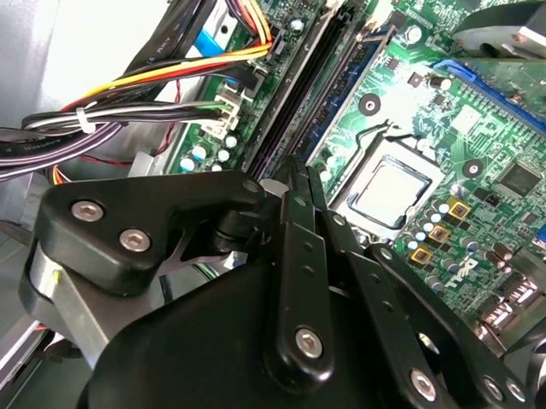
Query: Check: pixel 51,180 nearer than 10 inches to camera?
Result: Yep.
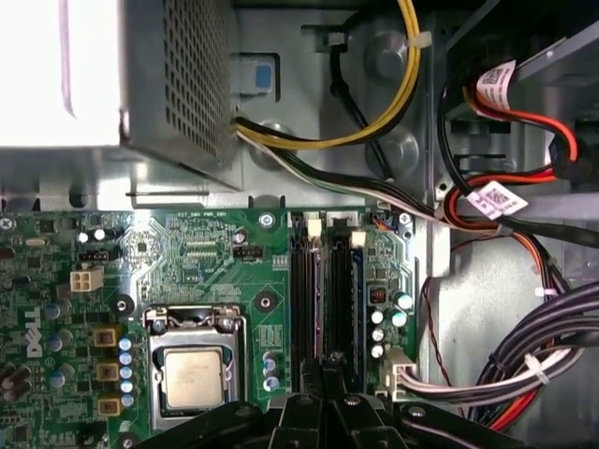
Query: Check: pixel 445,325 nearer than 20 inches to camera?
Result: Yep.
